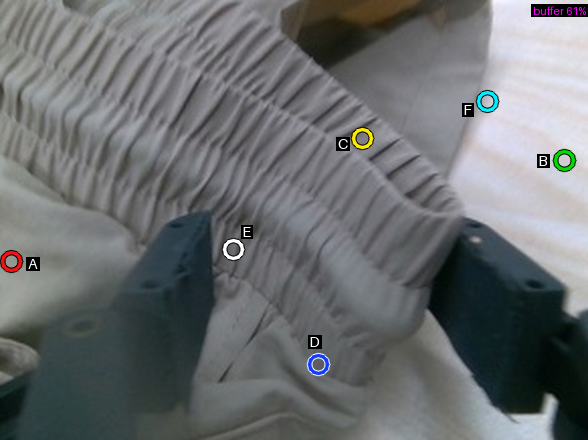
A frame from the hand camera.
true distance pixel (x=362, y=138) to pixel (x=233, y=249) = 4.9 cm
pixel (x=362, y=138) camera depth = 10.4 cm
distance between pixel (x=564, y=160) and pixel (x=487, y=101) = 3.7 cm
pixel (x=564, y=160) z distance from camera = 15.0 cm
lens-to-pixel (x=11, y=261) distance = 13.2 cm
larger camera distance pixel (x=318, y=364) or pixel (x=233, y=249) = pixel (x=233, y=249)
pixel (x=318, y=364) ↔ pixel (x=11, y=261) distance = 10.0 cm
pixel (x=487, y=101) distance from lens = 17.1 cm
